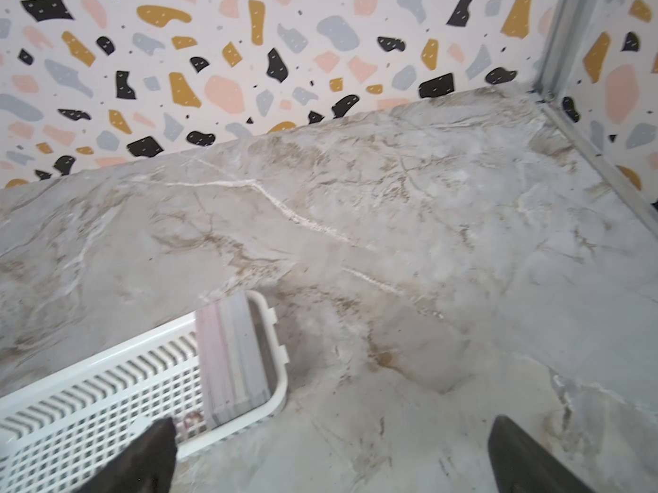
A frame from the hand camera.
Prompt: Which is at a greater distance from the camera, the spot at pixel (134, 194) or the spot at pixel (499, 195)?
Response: The spot at pixel (134, 194)

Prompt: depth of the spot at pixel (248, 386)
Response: Around 21.8 centimetres

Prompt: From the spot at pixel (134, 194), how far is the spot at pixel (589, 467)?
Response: Around 58.0 centimetres

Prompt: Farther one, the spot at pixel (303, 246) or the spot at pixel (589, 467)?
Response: The spot at pixel (303, 246)

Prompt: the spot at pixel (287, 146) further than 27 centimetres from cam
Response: Yes

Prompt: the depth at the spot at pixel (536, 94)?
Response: Around 45.2 centimetres

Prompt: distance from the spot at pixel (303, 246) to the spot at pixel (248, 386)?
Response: Around 17.2 centimetres

